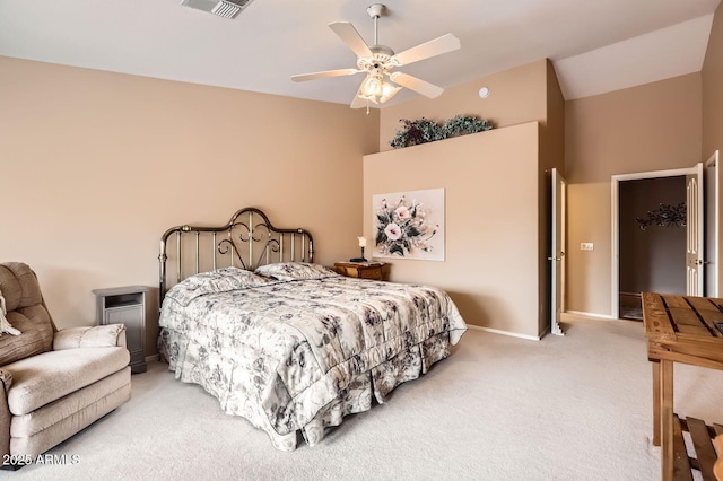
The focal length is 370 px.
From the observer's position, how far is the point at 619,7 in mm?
3406

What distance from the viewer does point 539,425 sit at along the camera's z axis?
2492 mm

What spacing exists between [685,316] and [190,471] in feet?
8.97

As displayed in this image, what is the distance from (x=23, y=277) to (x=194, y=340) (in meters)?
1.34

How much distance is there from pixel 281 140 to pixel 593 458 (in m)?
4.49

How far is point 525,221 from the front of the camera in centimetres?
440

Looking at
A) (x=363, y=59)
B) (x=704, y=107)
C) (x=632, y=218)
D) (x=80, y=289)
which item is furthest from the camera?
(x=632, y=218)

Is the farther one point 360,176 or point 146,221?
point 360,176

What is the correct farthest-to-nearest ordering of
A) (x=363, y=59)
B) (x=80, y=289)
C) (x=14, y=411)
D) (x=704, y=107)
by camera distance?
(x=704, y=107)
(x=80, y=289)
(x=363, y=59)
(x=14, y=411)

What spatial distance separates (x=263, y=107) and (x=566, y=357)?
14.9 feet

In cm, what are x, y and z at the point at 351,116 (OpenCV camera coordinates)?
(-15, -190, 567)

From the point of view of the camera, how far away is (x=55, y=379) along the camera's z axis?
7.28 feet

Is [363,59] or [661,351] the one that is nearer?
[661,351]

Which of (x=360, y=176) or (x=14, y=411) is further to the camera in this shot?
(x=360, y=176)

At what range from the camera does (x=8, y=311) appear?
8.64ft

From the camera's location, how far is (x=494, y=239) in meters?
4.67

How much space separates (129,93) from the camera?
3.80 m

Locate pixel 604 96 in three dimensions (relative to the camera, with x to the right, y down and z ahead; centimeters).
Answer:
(352, -209, 533)

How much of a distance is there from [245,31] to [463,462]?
12.5 ft

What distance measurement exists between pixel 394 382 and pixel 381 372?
201 mm

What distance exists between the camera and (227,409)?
262cm

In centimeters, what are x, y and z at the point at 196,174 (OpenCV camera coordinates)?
(-189, -75, 420)

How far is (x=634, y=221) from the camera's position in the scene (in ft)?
22.7
